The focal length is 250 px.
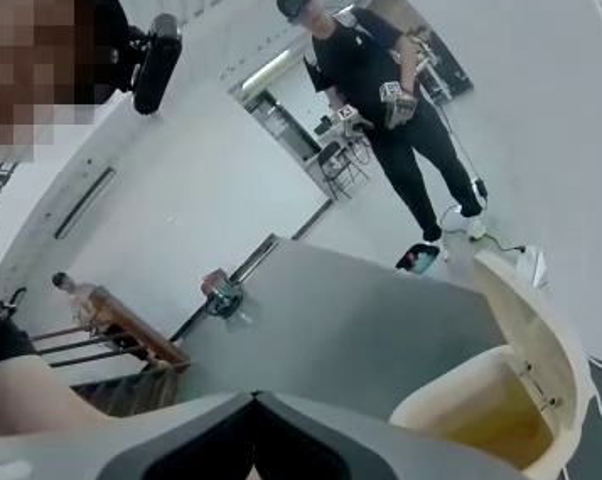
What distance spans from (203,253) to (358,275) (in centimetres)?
255.3

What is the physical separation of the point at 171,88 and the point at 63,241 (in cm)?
264.4

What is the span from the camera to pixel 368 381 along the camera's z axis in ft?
3.066

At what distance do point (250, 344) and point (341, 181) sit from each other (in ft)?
9.535

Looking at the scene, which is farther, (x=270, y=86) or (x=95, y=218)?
(x=270, y=86)

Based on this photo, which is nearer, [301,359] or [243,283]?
[301,359]

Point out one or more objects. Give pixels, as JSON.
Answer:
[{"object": "bin", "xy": [467, 415]}]

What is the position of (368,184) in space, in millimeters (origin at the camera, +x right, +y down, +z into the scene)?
(965, -796, 3653)

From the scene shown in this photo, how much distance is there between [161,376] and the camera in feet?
7.059

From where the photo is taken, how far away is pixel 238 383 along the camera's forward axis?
1562 mm

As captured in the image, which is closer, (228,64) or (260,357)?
(260,357)

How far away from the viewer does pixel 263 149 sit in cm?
375.0

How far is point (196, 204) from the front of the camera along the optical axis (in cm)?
340.6

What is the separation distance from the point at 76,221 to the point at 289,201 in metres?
3.142

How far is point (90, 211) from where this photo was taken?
2834mm

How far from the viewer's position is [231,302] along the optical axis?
285.9 centimetres

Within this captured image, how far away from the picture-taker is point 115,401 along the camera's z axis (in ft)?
5.543

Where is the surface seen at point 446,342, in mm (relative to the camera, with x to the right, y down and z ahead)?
(535, 354, 834)
